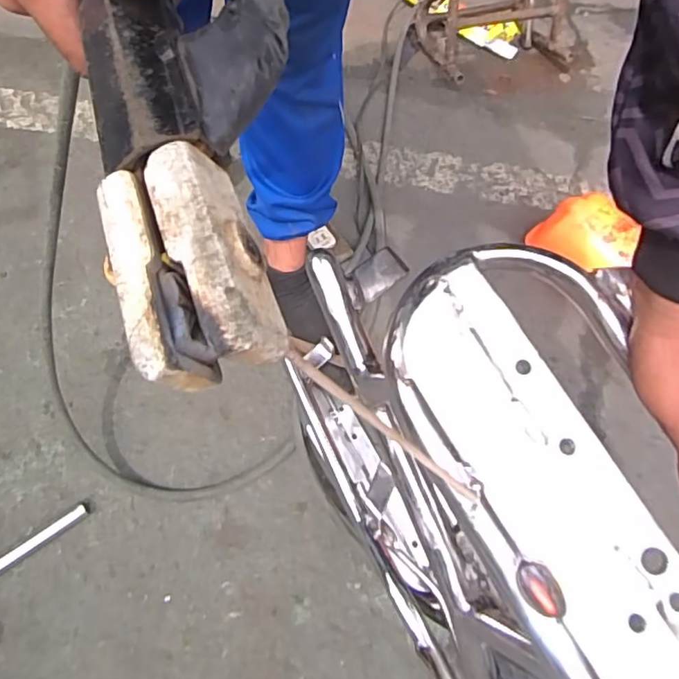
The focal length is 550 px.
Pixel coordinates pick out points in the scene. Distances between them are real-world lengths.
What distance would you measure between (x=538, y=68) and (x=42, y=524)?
1281 millimetres

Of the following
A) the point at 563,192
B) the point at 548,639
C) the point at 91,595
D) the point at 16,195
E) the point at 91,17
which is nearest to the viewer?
the point at 91,17

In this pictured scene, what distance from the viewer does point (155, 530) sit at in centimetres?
73.3

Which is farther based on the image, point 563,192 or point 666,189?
point 563,192

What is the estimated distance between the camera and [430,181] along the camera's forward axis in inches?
40.34

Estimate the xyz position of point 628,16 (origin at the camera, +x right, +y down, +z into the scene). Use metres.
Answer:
(0.638, -0.750, 1.320)

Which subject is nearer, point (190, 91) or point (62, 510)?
point (190, 91)

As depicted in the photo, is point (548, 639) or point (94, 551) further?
point (94, 551)

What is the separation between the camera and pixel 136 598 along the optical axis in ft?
2.298

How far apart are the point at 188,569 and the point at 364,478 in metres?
0.257

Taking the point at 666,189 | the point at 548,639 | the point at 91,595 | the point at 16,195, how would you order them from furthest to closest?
the point at 16,195
the point at 91,595
the point at 548,639
the point at 666,189

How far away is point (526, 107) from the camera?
3.824 ft

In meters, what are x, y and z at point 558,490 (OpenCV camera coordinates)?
(0.098, 0.068, 0.309)

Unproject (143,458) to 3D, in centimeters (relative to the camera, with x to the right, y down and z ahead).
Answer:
(-28.2, 16.3, 76.2)

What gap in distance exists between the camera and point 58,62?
94.2 cm

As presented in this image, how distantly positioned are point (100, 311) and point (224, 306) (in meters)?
0.774

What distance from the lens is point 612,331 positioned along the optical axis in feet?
1.089

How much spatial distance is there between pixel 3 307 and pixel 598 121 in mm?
1183

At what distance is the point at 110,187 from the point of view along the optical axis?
13.7 centimetres

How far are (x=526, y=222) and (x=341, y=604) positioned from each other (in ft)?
2.203

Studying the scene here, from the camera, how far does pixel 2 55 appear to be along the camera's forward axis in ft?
3.040

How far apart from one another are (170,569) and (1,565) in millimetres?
211

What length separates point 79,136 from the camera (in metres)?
0.899
